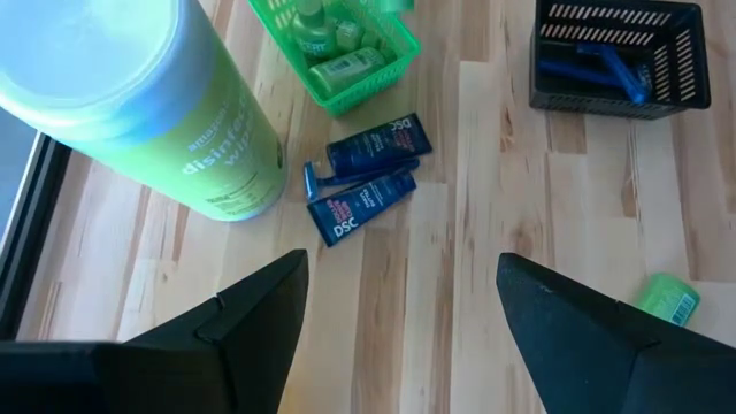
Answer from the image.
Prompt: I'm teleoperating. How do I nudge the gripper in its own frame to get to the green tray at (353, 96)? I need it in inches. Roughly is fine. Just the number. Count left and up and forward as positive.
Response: (+1, +1, +11)

